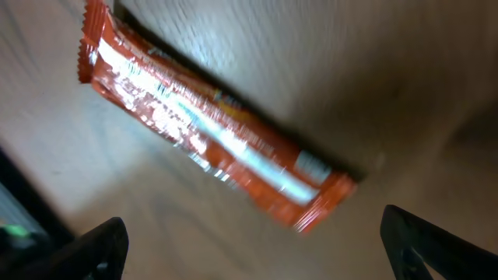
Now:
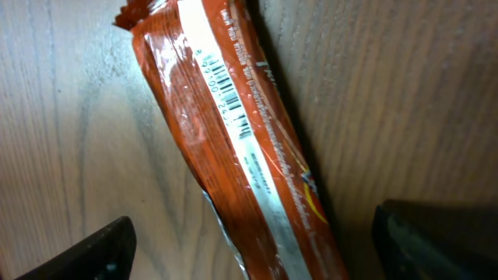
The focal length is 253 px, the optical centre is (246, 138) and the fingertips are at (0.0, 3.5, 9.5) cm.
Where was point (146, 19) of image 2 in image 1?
[93, 71]
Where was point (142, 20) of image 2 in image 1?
[92, 73]
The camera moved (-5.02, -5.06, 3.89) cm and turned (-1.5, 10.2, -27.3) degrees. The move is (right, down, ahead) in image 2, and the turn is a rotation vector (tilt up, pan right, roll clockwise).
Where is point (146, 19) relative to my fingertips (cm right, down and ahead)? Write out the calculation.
Match in image 1: (93, 71)
Lens distortion: small
With the camera's turn undone = (93, 71) rotated by (1.5, -10.2, 27.3) degrees = (82, -27)
Disparity in x = 82 - 146 = -64 px
Pixels from centre = 82 - 246 = -164 px
Depth = (focal length × move right - pixels from centre × move ahead) / disparity = (253 × (-5.02) - (-164) × 3.89) / (-64) = (-1270.06 - (-637.96)) / (-64) = -632.1 / (-64) = 9.9 cm
Right of the camera = (x - centre x) × depth / focal length = (146 - 246) × 9.9 / 253 = -3.9 cm
Down from the camera = (y - centre y) × depth / focal length = (19 - 138) × 9.9 / 253 = -4.7 cm
From the fingertips = (right, down, depth) - fingertips = (-3.9, -4.7, 9.9) - (0.0, 3.5, 9.5) = (-3.9, -8.2, 0.4) cm
Would the fingertips close on that exact spot? no
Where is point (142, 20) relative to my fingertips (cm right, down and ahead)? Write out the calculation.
Match in image 1: (92, 73)
Lens distortion: small
With the camera's turn undone = (92, 73) rotated by (1.5, -10.2, 27.3) degrees = (80, -26)
Disparity in x = 80 - 142 = -62 px
Pixels from centre = 80 - 246 = -166 px
Depth = (focal length × move right - pixels from centre × move ahead) / disparity = (253 × (-5.02) - (-166) × 3.89) / (-62) = (-1270.06 - (-645.74)) / (-62) = -624.32 / (-62) = 10.1 cm
Right of the camera = (x - centre x) × depth / focal length = (142 - 246) × 10.1 / 253 = -4.2 cm
Down from the camera = (y - centre y) × depth / focal length = (20 - 138) × 10.1 / 253 = -4.7 cm
From the fingertips = (right, down, depth) - fingertips = (-4.2, -4.7, 10.1) - (0.0, 3.5, 9.5) = (-4.2, -8.2, 0.6) cm
Would the fingertips close on that exact spot? no
